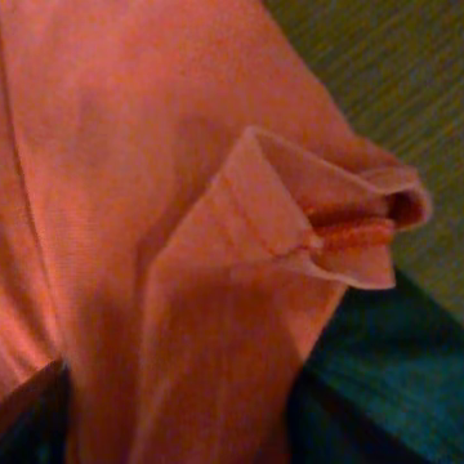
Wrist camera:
Operator: Gripper needs to face the red-orange cloth at [80, 184]. What's the shift across and up/down? A rough figure will do.
Robot: 0.02 m left and 0.04 m up
Operator: Along the gripper's pointing direction, would the red-orange cloth at [80, 184] lie beyond a 0.035 m advance? Yes or no?
Robot: no
